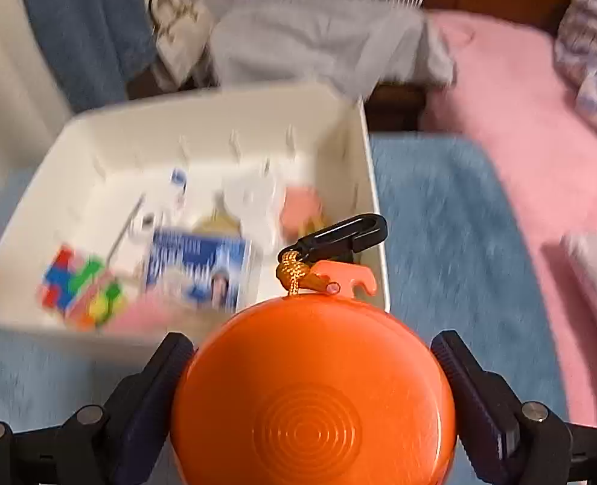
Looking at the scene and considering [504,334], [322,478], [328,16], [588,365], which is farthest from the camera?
[328,16]

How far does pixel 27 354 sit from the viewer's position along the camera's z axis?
27.1 cm

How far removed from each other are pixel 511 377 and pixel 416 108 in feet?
2.23

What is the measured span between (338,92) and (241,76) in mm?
207

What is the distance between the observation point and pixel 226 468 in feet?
0.24

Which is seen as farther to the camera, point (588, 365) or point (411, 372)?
point (588, 365)

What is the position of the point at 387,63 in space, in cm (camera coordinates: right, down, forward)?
(18.5, -37.7, 70.5)

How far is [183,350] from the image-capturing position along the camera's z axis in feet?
0.33

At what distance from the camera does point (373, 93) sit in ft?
2.48

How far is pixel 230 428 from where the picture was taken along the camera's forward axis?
7.7 centimetres

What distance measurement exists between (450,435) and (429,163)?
12.92 inches

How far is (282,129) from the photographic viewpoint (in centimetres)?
35.3

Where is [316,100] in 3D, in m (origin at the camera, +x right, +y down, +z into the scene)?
(0.016, -0.131, 0.327)

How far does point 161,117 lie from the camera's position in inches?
13.44

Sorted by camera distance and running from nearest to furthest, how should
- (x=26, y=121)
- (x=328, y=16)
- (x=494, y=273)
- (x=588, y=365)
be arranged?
(x=494, y=273) → (x=588, y=365) → (x=26, y=121) → (x=328, y=16)

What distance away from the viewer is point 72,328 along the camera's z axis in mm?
230

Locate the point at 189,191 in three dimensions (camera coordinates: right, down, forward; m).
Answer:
(-0.112, -0.052, 0.367)

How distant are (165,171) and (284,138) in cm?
13.8

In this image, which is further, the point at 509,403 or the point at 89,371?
the point at 89,371

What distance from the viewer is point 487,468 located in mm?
65

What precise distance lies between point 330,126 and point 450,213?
0.14 meters

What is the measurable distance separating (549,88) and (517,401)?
0.85 meters

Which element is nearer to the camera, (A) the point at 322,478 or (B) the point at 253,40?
(A) the point at 322,478
